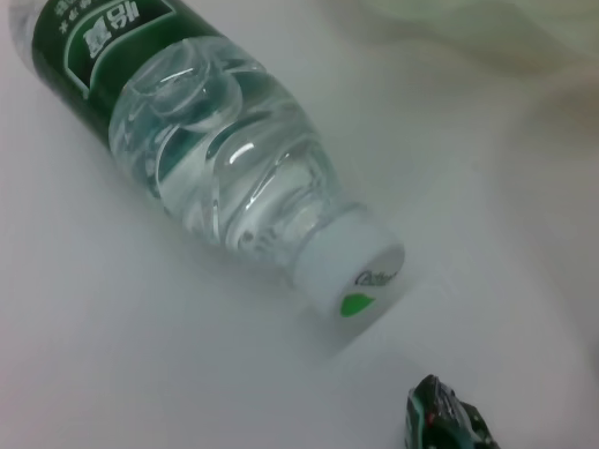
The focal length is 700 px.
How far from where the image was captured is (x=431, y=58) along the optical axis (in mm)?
276

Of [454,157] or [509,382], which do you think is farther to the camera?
[454,157]

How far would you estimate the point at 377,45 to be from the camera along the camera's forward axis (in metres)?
0.28

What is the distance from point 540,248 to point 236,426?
111 mm

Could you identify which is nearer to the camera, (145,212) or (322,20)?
(145,212)

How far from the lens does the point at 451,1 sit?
0.932 ft

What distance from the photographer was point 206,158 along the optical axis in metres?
0.21

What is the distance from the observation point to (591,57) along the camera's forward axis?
0.26m

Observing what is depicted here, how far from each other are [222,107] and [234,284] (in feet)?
0.20

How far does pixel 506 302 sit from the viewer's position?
0.22 metres

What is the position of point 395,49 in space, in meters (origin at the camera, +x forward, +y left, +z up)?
(0.281, -0.039, 0.071)

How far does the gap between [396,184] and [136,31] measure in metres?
0.10

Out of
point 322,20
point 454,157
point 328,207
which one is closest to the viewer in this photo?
point 328,207

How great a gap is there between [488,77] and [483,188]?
0.169 ft

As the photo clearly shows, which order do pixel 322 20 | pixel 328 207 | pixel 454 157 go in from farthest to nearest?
pixel 322 20, pixel 454 157, pixel 328 207

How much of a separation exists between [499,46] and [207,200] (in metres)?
0.13

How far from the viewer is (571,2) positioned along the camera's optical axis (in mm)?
277

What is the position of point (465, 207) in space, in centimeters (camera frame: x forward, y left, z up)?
(23.8, -5.7, 0.6)

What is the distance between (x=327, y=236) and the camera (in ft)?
0.65

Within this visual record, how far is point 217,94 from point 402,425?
113mm

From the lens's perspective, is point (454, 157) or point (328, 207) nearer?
point (328, 207)

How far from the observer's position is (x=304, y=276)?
0.20 m

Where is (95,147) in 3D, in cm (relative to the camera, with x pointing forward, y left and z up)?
(27.7, 8.1, 3.1)
